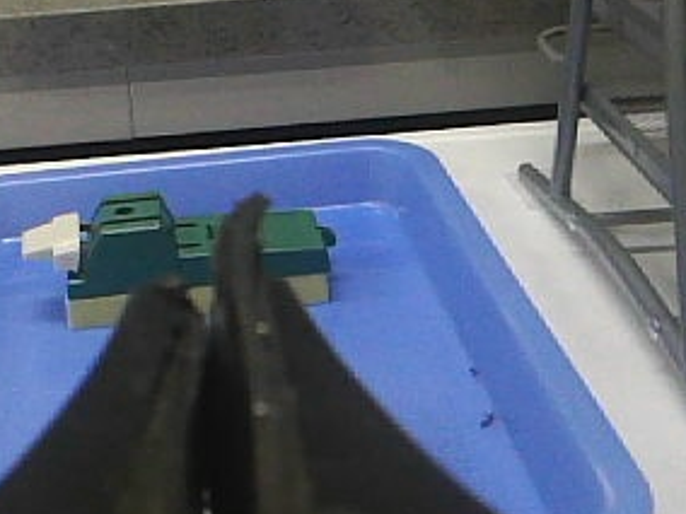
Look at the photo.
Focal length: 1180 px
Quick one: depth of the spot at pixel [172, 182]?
approx. 62.9 cm

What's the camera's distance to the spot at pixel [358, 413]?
approx. 9.3 cm

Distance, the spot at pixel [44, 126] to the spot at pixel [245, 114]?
approx. 12.6 cm

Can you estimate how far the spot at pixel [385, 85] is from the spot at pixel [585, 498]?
approx. 38.4 cm

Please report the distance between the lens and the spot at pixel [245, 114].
approx. 73.8 cm

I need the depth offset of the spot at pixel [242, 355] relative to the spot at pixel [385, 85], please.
approx. -63.7 cm

